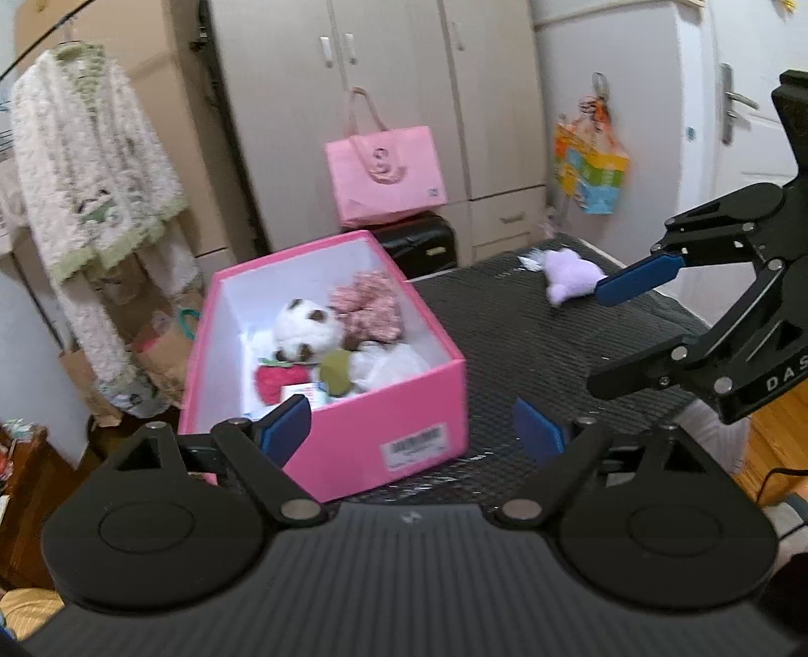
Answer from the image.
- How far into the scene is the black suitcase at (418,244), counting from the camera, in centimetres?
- About 105.8 cm.
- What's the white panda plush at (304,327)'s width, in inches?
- About 3.2 in across.
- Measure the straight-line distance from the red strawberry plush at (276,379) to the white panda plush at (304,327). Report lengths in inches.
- approx 2.6 in
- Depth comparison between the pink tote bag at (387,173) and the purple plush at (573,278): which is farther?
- The pink tote bag is farther.
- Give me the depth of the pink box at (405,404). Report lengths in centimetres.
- It's 24.3 cm away.
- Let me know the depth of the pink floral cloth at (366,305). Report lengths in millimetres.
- 424 mm.
